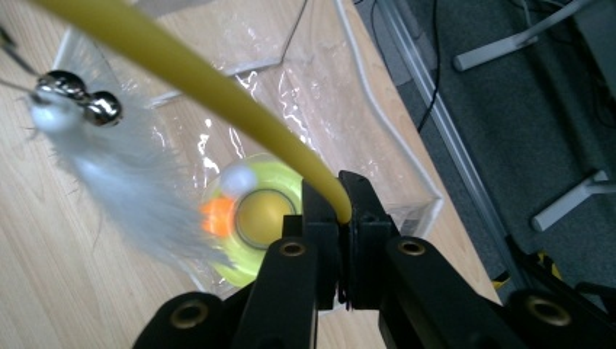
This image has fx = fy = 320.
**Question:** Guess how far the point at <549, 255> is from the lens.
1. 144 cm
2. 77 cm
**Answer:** 1.

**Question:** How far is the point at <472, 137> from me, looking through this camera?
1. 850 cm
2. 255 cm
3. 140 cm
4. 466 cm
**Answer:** 3.

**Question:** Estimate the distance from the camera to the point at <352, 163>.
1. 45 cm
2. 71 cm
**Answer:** 1.

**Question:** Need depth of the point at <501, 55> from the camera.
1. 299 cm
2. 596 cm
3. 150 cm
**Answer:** 3.

